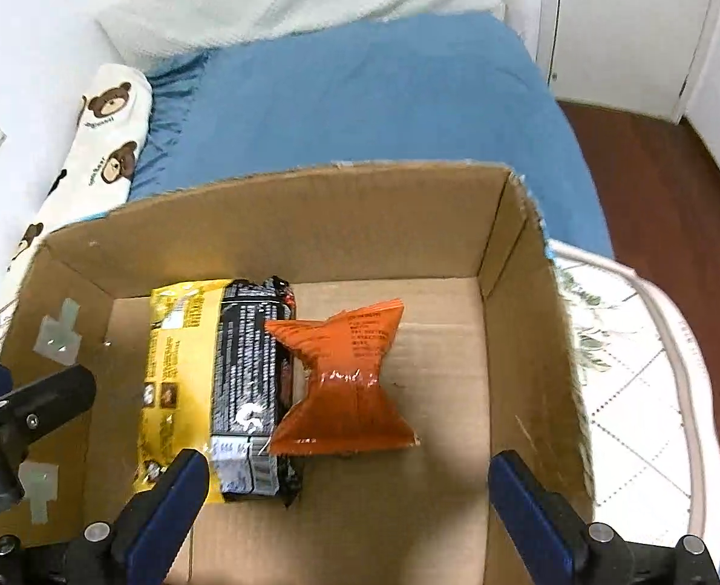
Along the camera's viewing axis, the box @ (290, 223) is 22.2 centimetres out.
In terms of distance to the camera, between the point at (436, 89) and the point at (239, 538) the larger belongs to the point at (436, 89).
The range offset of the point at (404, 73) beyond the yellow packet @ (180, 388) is 67.4 centimetres.
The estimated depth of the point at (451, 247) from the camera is 23.8 centimetres.
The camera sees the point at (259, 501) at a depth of 21.2 centimetres.
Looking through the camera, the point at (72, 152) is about 92.3 centimetres away.
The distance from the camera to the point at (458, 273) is 26.1 centimetres.
